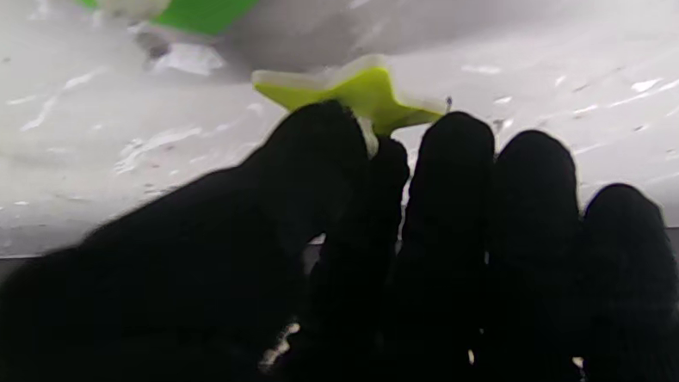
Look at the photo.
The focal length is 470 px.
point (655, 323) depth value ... 8.8 centimetres
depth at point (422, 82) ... 14.5 centimetres
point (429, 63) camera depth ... 13.5 centimetres
